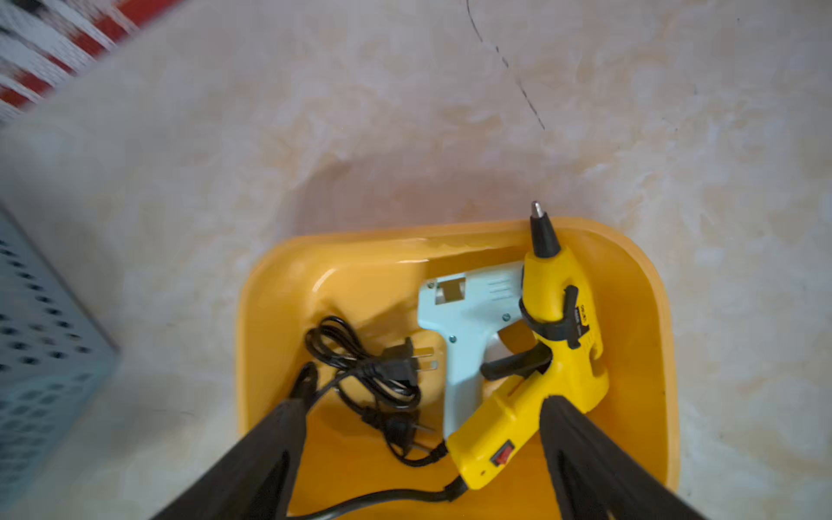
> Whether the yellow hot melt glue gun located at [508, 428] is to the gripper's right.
Yep.
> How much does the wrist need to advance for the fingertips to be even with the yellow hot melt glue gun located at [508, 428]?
The yellow hot melt glue gun located at [508, 428] is 1.8 in ahead.
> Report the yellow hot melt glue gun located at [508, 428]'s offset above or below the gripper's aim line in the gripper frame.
For the arm to point straight at the yellow hot melt glue gun located at [508, 428], its up/down shift in gripper coordinates is 2.7 in down.
